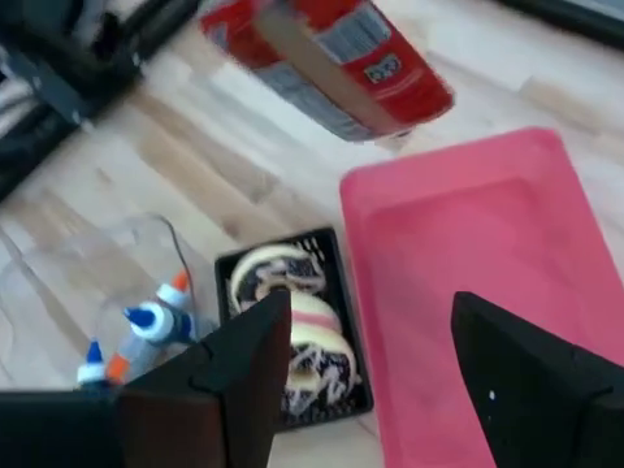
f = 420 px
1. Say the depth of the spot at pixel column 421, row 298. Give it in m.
0.378 meters
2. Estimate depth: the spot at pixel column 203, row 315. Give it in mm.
426 millimeters
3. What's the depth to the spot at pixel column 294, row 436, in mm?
363 millimeters
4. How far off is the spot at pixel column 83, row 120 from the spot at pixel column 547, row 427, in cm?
62.2 centimeters
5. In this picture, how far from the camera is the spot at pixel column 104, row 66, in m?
0.553 meters
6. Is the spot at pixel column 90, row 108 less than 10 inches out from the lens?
no
